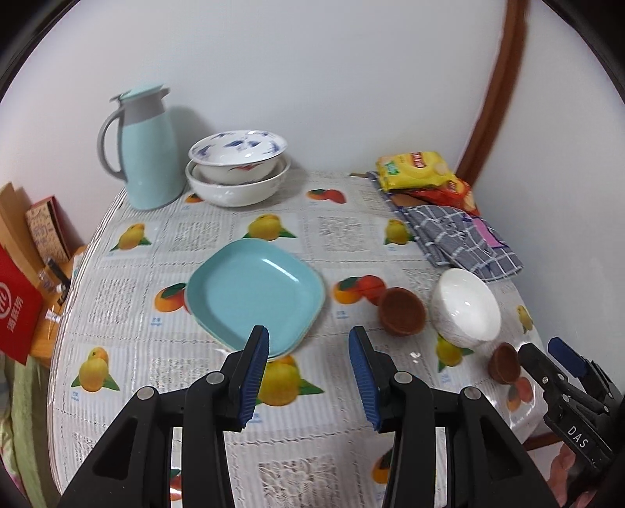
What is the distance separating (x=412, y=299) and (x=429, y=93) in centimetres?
53.4

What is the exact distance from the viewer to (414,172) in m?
0.466

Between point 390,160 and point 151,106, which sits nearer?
point 151,106

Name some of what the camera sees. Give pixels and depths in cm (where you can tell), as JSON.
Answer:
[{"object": "smaller brown bowl", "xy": [504, 361], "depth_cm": 26.6}, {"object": "teal thermos jug", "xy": [146, 148], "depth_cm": 30.2}, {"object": "white bowl", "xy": [466, 308], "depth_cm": 31.3}, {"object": "folded checked cloth", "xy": [461, 238]}]

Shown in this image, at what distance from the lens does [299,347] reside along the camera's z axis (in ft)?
0.888

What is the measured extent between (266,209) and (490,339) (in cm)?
41.4

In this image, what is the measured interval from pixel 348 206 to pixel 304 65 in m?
0.325

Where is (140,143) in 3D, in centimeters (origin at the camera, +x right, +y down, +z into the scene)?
(-28.4, -21.7, 28.7)

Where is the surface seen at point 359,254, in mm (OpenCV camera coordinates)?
(82, -29, 383)

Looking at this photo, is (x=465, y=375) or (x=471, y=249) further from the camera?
(x=471, y=249)

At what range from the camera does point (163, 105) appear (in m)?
0.292

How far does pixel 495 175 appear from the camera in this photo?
51.8 centimetres

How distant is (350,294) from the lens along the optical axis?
32.7cm

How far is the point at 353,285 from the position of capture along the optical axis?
33.8cm

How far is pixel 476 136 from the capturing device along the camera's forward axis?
1.669ft

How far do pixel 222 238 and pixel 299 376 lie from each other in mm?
238

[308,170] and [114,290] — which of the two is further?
[308,170]

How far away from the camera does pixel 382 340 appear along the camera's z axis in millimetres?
292
